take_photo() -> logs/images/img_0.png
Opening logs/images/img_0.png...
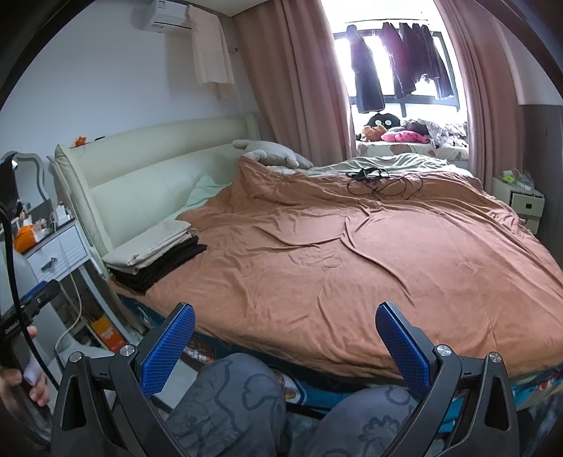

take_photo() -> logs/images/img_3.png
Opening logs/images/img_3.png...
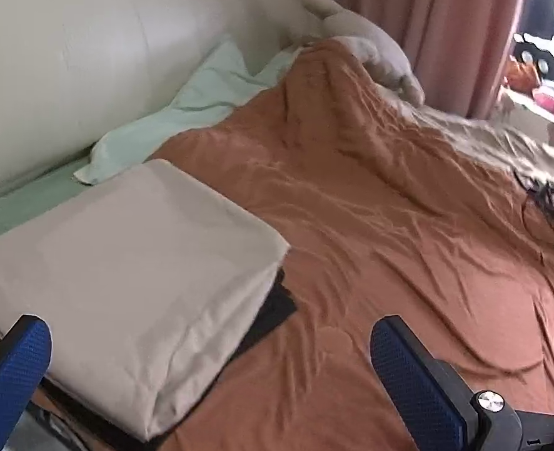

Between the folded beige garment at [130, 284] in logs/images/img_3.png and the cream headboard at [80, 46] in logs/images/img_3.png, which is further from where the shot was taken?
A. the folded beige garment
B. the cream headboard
B.
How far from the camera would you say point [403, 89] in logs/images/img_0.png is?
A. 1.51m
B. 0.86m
A.
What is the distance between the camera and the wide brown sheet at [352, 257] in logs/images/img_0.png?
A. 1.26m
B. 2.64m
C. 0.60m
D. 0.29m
C.
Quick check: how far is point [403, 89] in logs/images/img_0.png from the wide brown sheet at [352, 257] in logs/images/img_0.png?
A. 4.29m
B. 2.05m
B.
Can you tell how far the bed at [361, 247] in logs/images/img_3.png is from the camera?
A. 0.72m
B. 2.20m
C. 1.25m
A.
